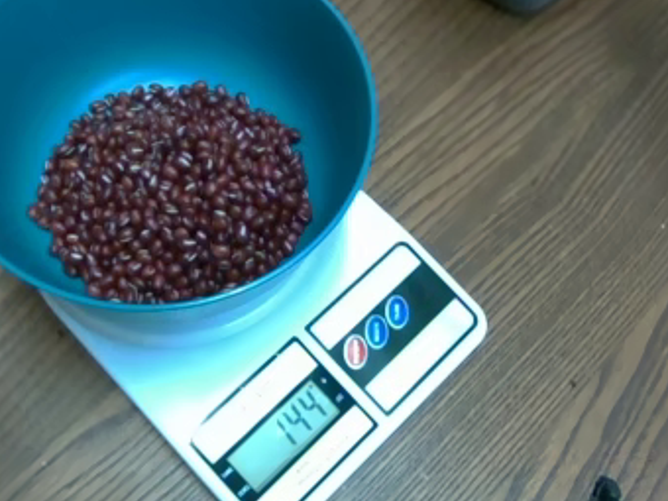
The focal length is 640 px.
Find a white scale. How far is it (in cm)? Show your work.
Pixel: (274, 386)
Edges: (155, 427), (390, 218)
Size in pixels = √((390 − 155)² + (427 − 218)²) = 314 px
Physical size ≈ 15.2 cm
Distance = focal length × physical size / size in pixels = 640 × 15.2 / 314 = 31.0 cm
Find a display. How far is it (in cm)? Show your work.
Pixel: (291, 427)
Edges: (243, 476), (325, 394)
Size in pixels = √((325 − 243)² + (476 − 394)²) = 116 px
Physical size ≈ 5.2 cm
Distance = focal length × physical size / size in pixels = 640 × 5.2 / 116 = 28.7 cm
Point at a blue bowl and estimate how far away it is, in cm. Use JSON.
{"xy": [126, 16], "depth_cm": 29.3}
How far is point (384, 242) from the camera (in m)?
0.316
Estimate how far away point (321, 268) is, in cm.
30.9
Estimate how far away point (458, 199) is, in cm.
35.0
